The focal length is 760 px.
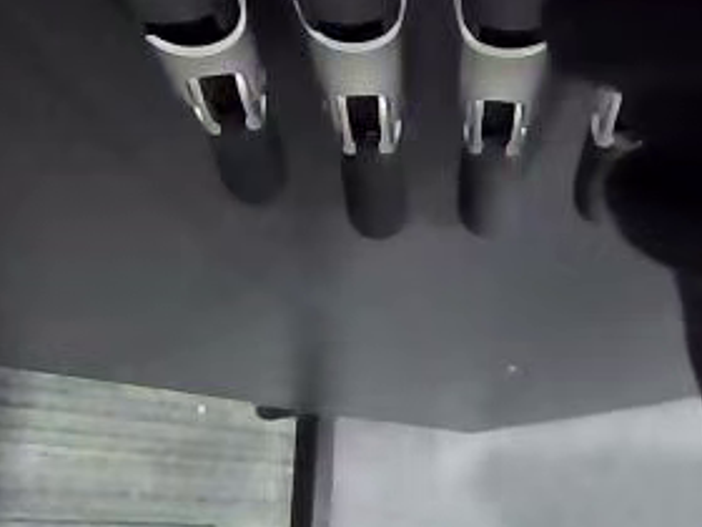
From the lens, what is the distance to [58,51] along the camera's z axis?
0.16m

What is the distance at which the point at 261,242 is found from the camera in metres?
0.24

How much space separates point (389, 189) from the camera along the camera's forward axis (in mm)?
166

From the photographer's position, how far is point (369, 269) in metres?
0.26

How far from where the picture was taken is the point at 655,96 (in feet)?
0.21

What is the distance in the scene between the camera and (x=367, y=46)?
125mm

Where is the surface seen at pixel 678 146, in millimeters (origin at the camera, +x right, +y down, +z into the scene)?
(29, -10, 64)

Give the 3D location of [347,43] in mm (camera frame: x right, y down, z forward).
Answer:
(0, -34, 124)

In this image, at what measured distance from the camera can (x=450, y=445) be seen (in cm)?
64.7

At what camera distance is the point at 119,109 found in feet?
0.58

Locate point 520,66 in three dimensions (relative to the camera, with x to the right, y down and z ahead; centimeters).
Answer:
(2.7, -3.1, 11.9)

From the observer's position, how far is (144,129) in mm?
185
